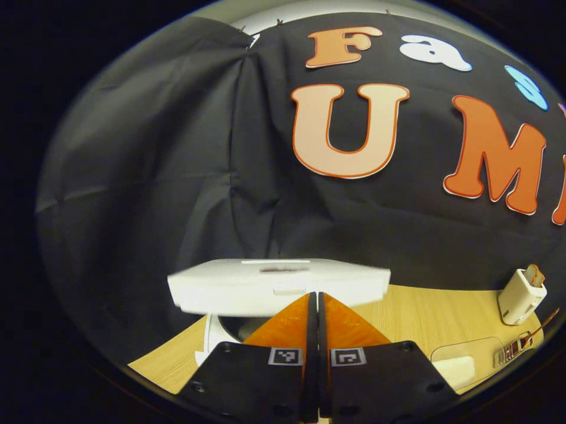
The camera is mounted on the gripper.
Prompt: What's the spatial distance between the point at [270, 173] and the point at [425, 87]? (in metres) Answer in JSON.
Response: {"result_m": 0.579}

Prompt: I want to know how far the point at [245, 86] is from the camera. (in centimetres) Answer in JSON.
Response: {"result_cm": 60.0}

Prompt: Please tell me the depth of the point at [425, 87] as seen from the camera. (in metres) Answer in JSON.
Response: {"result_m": 0.261}

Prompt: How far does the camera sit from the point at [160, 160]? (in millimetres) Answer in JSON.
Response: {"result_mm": 469}

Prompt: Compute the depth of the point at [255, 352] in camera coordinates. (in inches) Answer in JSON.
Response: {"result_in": 2.5}

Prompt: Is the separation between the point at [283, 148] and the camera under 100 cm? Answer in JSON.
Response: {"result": true}

